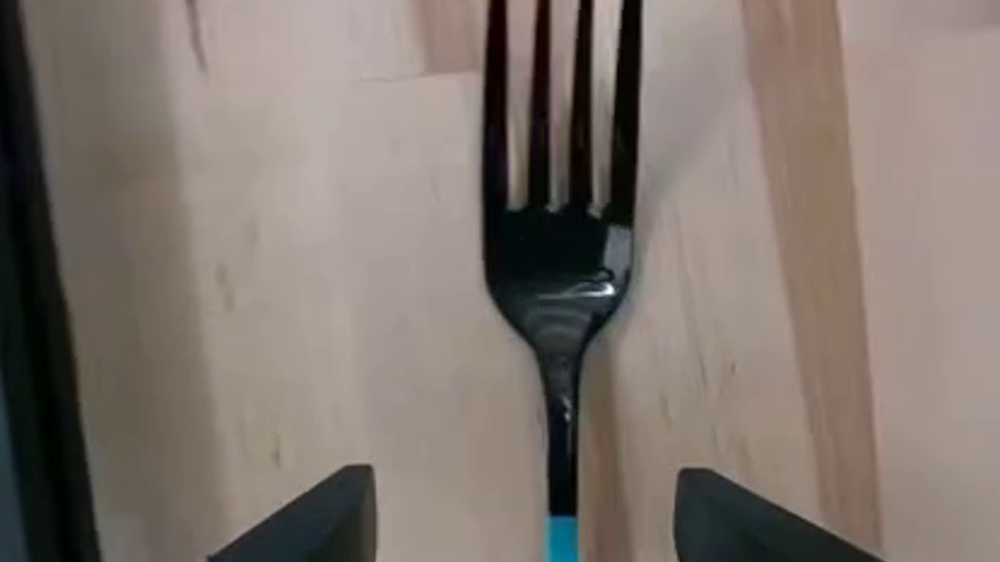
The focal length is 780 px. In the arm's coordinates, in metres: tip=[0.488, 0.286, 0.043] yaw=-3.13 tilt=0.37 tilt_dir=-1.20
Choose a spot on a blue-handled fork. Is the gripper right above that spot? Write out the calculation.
Blue-handled fork: at (557, 295)
Spot straight below the gripper: (547, 487)
Gap right in the image ≈ 0.001 m
Gap up in the image ≈ 0.032 m
Image right, in the arm's axes = (cos(yaw), sin(yaw)) = (cos(-3.13), sin(-3.13)) = (-1.000, -0.012)
Image up, in the arm's axes = (-sin(yaw), cos(yaw)) = (0.012, -1.000)
Move = gap right · image right + gap up · image up = 0.001 · (-1.000, -0.012) + 0.032 · (0.012, -1.000) = (-0.001, -0.032) m
Target = tip + move = (0.488, 0.286) + (-0.001, -0.032) = (0.487, 0.254) m
Distance to move = √((-0.001)² + (-0.032)²) = 0.032 m
Lined up (within 0.02 m)? 0.032 ≥ 0.02, so no
